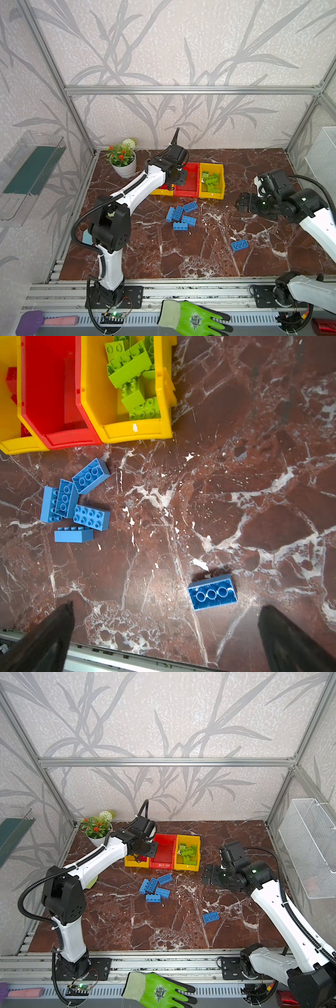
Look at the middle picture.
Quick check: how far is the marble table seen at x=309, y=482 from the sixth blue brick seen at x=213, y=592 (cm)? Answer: about 19.1 centimetres
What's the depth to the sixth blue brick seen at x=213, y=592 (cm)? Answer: about 27.5 centimetres
